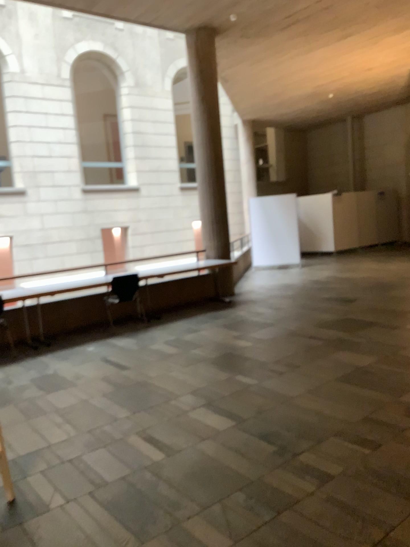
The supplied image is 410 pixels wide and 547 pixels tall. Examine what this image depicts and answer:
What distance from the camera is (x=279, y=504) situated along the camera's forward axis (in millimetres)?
2363

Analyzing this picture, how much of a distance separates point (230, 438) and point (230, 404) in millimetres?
575

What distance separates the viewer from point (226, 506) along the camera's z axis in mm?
2381

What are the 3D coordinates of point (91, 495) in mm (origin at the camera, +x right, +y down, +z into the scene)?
(-641, 1258, 2594)

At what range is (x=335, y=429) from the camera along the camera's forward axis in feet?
10.2

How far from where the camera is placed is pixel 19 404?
4.07m

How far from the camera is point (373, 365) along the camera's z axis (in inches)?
168

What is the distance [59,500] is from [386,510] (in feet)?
5.69

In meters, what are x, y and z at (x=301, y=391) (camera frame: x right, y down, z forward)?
(0.79, 0.99, 3.83)

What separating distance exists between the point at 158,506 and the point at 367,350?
9.73ft

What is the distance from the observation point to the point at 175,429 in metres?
3.33

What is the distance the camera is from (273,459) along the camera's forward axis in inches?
111

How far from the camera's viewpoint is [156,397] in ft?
13.0

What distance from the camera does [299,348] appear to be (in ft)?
16.3

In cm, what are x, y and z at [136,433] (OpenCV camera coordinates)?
(-50, 116, 332)
